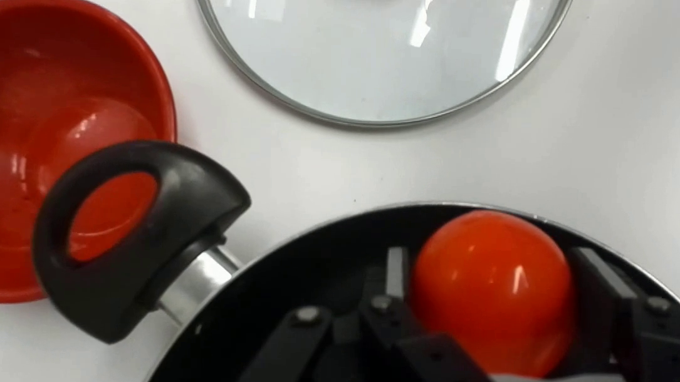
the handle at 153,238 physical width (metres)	0.057
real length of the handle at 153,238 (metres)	0.082
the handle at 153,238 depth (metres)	0.180
